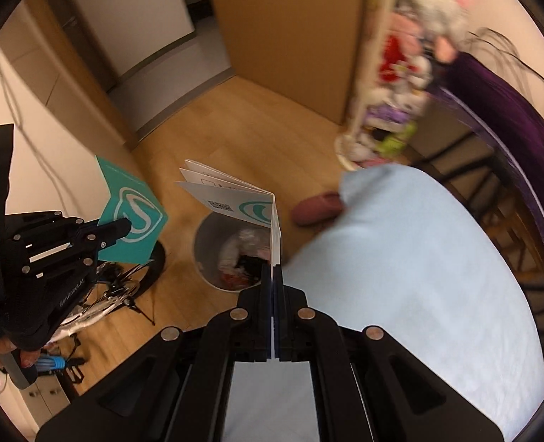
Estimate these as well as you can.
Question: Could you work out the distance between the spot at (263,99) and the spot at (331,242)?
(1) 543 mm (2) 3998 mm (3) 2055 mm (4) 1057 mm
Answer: 4

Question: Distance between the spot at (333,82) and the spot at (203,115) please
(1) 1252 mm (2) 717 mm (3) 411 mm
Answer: 2

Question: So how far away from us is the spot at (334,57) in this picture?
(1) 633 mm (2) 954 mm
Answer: 1

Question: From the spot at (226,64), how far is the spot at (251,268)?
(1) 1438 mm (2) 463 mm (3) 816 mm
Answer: 1

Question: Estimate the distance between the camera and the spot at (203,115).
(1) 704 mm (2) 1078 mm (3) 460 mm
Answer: 2

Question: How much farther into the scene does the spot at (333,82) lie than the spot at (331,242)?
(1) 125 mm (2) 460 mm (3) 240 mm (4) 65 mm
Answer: 2

